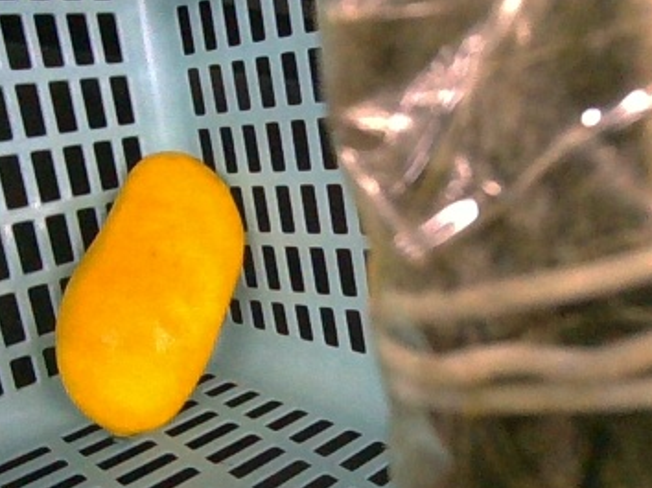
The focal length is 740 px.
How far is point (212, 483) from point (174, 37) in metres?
0.187

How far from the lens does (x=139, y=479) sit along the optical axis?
27.8 cm

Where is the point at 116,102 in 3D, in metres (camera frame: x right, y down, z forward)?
(-0.090, -0.062, 0.333)

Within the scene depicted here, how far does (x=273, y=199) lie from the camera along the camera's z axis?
313 mm

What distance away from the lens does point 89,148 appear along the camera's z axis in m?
0.333

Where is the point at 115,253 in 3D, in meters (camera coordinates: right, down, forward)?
(-0.083, 0.004, 0.303)

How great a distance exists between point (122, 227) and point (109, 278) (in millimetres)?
24

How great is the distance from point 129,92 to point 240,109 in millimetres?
54

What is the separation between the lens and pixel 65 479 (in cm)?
28.3

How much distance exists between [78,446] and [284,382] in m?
0.087

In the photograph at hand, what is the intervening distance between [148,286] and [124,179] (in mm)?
62

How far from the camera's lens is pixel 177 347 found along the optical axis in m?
0.297

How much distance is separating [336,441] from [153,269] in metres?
0.099

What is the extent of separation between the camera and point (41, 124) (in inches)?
12.75

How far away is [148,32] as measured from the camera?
0.333m

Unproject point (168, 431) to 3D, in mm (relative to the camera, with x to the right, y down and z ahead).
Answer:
(-64, 77, 308)

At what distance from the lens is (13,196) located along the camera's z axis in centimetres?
31.5

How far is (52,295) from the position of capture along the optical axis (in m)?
0.330
